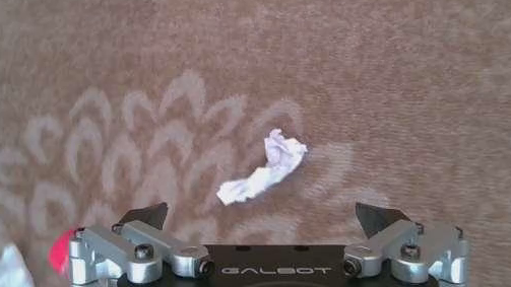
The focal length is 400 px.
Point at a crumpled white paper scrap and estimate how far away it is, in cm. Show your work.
Pixel: (264, 171)
Edges: (235, 202), (294, 138)
Size in the image = √((294 - 235)² + (202 - 138)²) = 87 px
Actual size ≈ 6.9 cm
Depth = focal length × actual size / size in the image = 400 × 6.9 / 87 = 31.7 cm
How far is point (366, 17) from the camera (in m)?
0.369
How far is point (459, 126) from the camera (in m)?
0.305
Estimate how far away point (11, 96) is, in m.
0.404
